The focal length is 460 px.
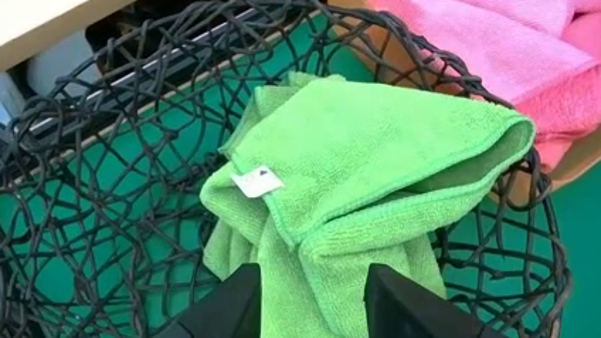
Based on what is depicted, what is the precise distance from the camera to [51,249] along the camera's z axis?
1.074 feet

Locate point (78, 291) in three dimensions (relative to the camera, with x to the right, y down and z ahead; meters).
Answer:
(-0.153, 0.084, 0.297)

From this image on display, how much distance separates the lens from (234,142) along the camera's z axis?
33.8cm

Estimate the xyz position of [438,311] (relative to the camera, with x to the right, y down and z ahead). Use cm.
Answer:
(2.3, 2.4, 7.8)

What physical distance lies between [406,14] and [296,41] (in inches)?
3.23

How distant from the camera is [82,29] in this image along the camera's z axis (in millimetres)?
432

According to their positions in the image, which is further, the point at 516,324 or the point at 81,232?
the point at 81,232

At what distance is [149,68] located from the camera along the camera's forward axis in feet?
1.067

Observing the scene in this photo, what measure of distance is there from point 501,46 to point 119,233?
30.2cm

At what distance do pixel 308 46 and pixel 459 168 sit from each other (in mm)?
180

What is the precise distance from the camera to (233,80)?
1.167 feet

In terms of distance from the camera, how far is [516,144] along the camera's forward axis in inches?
8.96

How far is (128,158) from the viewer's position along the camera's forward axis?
1.142ft

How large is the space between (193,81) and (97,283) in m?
0.164

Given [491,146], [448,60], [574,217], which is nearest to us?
[491,146]

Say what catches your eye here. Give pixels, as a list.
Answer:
- green towel (370, 191)

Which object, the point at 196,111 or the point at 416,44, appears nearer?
the point at 416,44

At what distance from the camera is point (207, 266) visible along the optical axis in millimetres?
310
